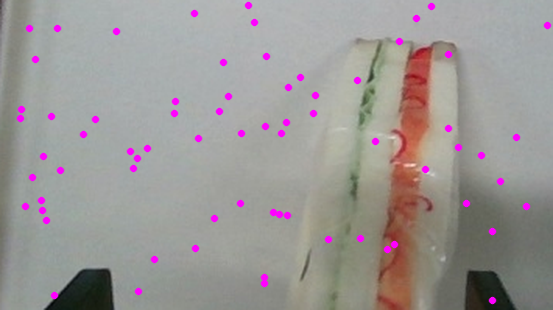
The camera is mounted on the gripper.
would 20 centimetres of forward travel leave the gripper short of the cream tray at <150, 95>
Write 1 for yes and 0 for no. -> 0
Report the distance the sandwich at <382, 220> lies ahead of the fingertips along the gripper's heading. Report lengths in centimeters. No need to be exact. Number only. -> 4
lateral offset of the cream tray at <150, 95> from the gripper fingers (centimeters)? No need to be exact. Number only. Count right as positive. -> -8
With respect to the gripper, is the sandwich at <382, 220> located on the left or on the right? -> right
